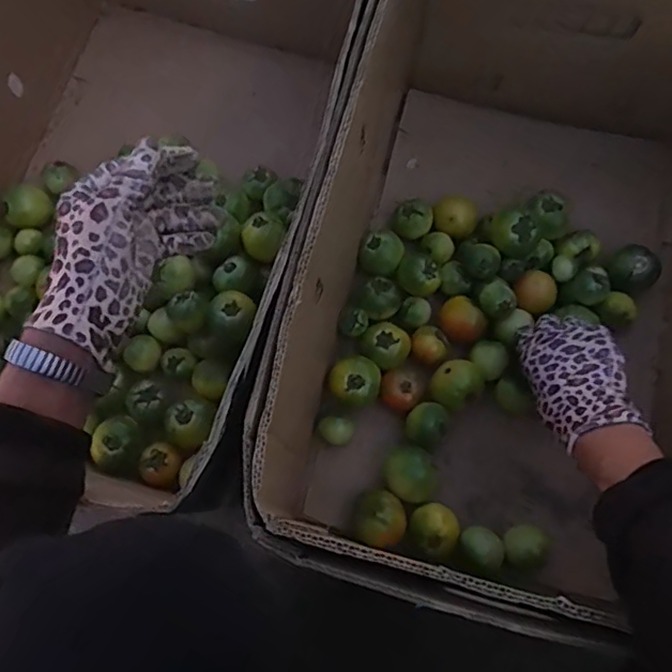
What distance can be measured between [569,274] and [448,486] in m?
0.24

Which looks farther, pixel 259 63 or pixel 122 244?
pixel 259 63

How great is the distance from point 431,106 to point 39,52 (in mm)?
430

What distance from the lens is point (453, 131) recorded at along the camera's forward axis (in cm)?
66.9

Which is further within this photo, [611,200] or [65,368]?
[611,200]

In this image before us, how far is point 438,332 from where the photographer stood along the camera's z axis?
1.899 feet

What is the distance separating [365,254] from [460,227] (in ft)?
0.33

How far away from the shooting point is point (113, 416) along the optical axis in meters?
0.54

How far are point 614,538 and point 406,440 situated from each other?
0.696 ft

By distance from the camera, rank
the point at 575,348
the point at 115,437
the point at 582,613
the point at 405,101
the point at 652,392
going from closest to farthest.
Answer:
1. the point at 582,613
2. the point at 575,348
3. the point at 115,437
4. the point at 652,392
5. the point at 405,101

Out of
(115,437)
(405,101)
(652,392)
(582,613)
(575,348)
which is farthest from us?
(405,101)

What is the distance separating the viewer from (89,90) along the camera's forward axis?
690mm

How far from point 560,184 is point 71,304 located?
52.3 centimetres

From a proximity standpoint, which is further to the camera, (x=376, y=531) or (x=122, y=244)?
(x=376, y=531)

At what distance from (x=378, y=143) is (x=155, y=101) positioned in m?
0.27

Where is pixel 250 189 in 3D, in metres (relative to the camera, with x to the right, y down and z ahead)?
(-0.088, -0.151, 0.614)

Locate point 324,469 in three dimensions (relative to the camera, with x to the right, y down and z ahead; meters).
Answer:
(-0.011, 0.126, 0.559)

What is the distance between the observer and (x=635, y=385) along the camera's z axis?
61.3 cm

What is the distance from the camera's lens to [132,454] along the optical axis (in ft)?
1.79

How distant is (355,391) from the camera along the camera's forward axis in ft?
1.77

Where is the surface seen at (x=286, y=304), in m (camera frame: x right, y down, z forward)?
(-0.033, -0.021, 0.395)

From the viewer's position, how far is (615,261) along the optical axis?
1.959ft

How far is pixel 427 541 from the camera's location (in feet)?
1.65
